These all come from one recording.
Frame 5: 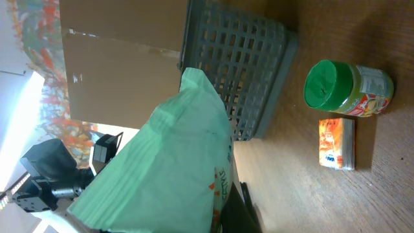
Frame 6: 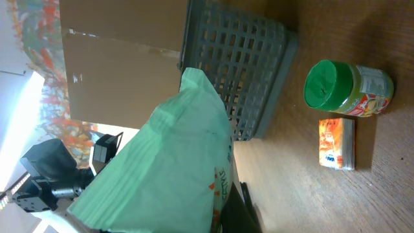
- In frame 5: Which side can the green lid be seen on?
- right
